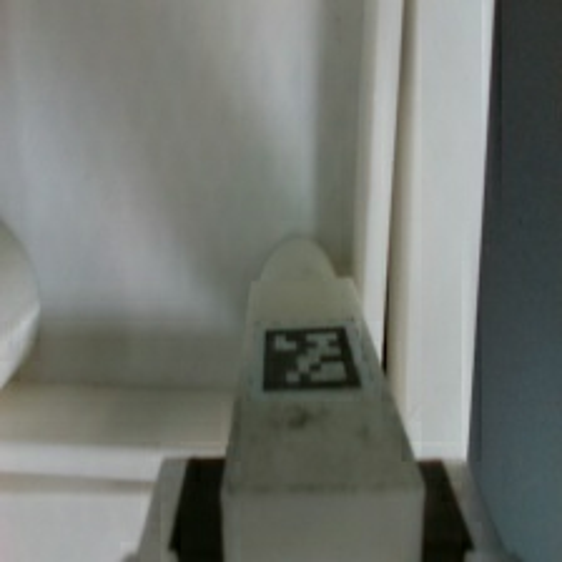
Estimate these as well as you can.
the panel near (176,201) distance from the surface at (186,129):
16 mm
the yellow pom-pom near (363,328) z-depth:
not found
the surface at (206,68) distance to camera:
139 mm
